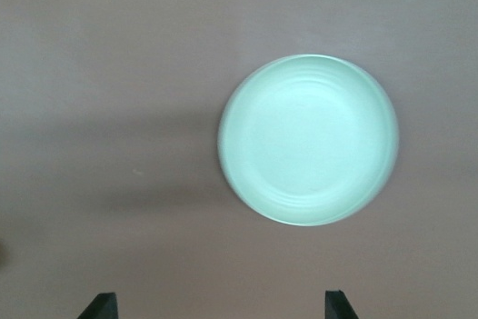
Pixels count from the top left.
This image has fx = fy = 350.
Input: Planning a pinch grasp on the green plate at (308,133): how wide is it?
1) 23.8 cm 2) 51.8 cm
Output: 1) 23.8 cm
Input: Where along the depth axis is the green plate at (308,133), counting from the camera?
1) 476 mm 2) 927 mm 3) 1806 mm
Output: 1) 476 mm
